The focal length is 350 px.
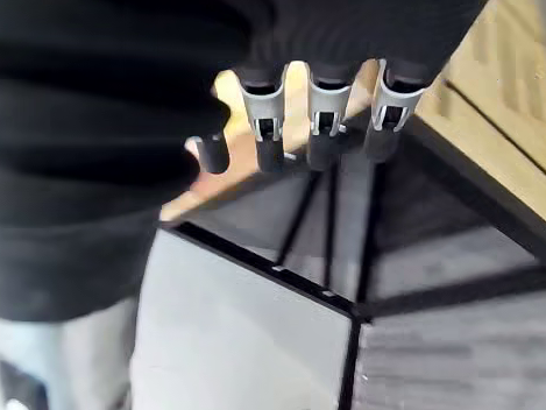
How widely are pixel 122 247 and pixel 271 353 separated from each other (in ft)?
2.786

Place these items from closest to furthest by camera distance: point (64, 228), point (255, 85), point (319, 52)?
point (64, 228)
point (319, 52)
point (255, 85)

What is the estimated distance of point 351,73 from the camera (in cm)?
12.2

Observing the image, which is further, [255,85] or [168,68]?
[255,85]

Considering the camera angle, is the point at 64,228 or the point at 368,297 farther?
the point at 368,297

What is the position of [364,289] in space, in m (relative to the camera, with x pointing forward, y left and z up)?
(0.913, -0.239, -0.220)

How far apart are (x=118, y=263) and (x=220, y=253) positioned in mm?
806

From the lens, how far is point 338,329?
3.092 ft

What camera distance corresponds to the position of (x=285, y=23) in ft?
0.236

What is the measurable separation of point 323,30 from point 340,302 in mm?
958

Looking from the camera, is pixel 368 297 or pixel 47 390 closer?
pixel 47 390

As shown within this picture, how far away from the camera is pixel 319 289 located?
0.959 metres

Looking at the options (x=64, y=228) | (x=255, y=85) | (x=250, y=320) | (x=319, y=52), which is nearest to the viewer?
(x=64, y=228)

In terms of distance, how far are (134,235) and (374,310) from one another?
87.6 cm

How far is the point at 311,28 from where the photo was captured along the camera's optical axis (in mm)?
76

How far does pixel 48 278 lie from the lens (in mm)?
62

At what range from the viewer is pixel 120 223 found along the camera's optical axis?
0.204ft

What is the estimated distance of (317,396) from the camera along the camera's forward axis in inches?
33.63

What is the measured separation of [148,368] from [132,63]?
77.2cm

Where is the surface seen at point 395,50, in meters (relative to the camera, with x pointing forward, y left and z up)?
(0.087, -0.029, 0.036)

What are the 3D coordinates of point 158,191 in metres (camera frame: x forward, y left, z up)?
(0.064, 0.021, 0.002)

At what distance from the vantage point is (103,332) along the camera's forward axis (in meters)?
0.077
